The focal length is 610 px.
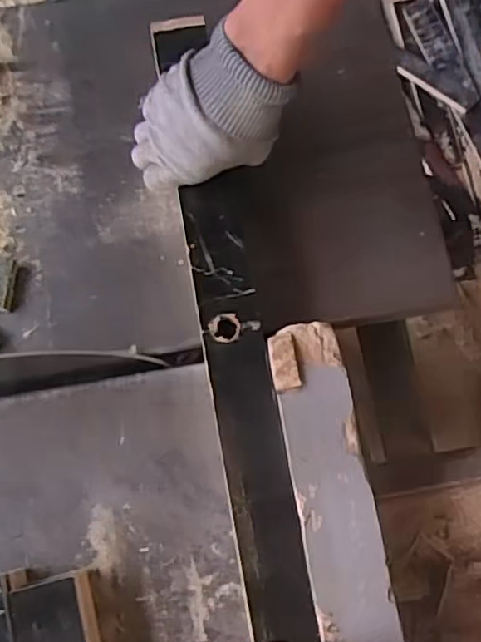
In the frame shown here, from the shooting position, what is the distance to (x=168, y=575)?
47.1cm

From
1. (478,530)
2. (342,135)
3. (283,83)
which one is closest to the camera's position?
(283,83)

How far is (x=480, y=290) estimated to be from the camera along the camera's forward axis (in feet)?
4.465

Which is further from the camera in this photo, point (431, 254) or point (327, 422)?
point (431, 254)

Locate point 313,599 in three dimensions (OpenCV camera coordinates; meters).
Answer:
(0.052, 0.198, 0.416)

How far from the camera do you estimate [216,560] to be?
476 millimetres

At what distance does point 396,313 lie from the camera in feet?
1.830

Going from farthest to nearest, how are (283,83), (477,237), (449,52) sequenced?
(449,52)
(477,237)
(283,83)

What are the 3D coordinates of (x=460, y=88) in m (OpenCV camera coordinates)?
(0.526, -0.547, 1.536)

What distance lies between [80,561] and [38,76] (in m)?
0.464

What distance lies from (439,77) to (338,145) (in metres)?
1.079

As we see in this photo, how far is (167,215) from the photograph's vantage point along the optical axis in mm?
577

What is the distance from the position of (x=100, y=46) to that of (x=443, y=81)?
1124mm

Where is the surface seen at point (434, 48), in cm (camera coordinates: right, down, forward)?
(47.6, -65.8, 158.5)

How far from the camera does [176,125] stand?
1.613 ft

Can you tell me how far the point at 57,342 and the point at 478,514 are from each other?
412 mm

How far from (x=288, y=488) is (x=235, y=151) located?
10.35 inches

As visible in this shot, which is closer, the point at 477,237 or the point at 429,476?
the point at 429,476

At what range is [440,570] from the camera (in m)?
0.535

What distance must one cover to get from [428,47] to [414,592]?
4.680ft

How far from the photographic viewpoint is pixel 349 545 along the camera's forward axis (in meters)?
0.426

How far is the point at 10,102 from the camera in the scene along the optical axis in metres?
0.616

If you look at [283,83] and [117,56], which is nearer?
[283,83]
